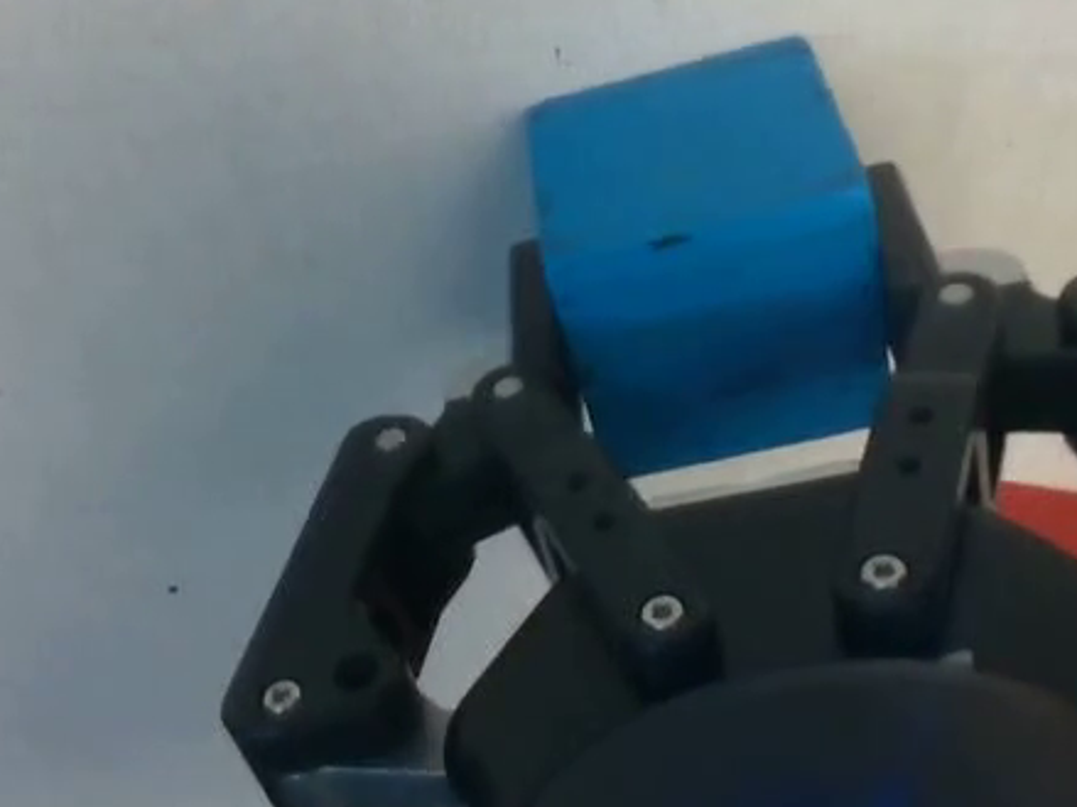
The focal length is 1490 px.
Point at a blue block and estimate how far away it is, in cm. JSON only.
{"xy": [705, 197], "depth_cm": 22.8}
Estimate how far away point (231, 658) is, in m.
0.359
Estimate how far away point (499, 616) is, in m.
0.354
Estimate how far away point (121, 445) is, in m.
0.312
